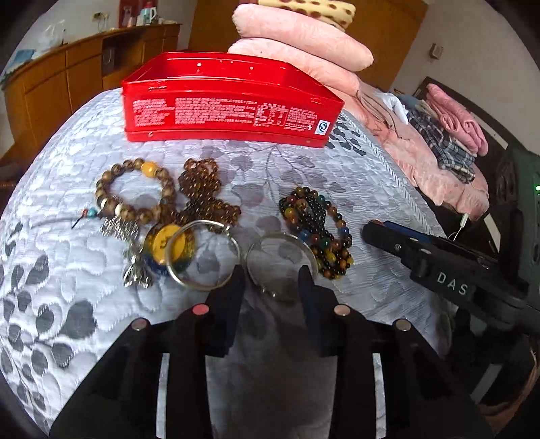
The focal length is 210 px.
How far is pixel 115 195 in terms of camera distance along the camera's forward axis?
0.132 metres

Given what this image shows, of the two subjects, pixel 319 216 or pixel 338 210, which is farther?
pixel 338 210

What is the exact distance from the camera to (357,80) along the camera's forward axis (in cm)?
76.9

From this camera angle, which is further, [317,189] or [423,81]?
[423,81]

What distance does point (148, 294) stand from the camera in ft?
0.328

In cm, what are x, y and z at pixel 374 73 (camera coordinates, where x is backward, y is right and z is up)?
(-240.8, 165.4, 239.0)

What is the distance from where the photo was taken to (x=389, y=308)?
134 millimetres

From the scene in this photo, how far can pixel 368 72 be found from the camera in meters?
2.429

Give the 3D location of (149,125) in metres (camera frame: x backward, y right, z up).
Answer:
(-0.166, -0.123, 0.097)

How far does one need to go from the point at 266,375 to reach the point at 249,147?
203 mm

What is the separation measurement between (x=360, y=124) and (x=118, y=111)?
0.452 m

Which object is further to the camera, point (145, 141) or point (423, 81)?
point (423, 81)

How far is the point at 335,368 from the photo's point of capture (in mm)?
100

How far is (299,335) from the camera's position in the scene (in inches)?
4.32

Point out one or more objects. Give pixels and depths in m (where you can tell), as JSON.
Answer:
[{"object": "brown bead necklace", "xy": [203, 192]}, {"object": "open red tin box", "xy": [230, 108], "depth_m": 0.180}, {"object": "yellow pendant", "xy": [161, 248], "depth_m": 0.113}, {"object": "wooden bead bracelet", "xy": [135, 189]}]

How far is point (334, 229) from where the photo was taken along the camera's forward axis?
6.68 inches

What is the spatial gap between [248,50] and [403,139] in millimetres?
778

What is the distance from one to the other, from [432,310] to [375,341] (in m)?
0.144
